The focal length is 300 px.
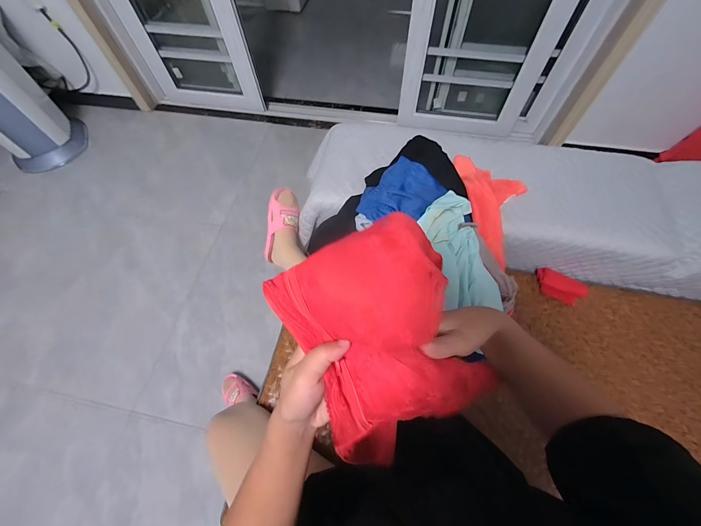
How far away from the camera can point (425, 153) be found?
27.34 inches

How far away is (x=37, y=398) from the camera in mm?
1128

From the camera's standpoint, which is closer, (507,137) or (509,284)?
(509,284)

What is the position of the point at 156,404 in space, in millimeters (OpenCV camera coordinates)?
(-708, 516, 1079)

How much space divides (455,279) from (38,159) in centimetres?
247.1

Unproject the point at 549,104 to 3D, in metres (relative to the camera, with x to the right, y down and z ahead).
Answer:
(0.985, -0.785, 1.462)

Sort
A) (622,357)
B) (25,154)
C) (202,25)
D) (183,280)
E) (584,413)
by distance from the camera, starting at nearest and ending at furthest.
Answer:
(584,413) < (622,357) < (183,280) < (202,25) < (25,154)

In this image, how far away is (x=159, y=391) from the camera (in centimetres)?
109.9

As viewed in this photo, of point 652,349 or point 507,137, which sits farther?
point 507,137

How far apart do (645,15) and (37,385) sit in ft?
8.60

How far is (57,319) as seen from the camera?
1.23 m

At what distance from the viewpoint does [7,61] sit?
4.859 ft

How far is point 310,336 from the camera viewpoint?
0.892ft

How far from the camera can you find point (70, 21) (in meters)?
1.58

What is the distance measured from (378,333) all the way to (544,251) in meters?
0.69

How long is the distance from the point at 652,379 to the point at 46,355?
1.97 m

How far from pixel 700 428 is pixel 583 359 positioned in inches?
9.66

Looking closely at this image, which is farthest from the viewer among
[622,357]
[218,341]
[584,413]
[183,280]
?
[183,280]

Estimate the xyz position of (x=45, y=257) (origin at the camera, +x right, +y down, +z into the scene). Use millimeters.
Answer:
(-1557, -28, 1512)

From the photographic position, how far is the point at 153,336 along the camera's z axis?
1180 mm

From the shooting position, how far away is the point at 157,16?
6.678 ft

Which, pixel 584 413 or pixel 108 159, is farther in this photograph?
pixel 108 159

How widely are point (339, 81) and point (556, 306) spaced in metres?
2.06
